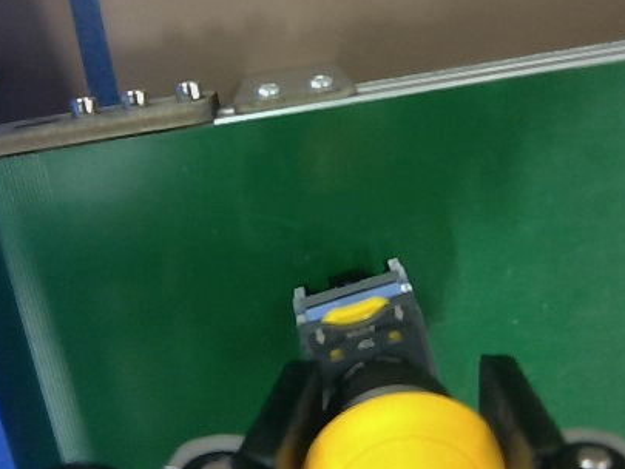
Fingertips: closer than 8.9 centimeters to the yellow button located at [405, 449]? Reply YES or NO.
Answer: YES.
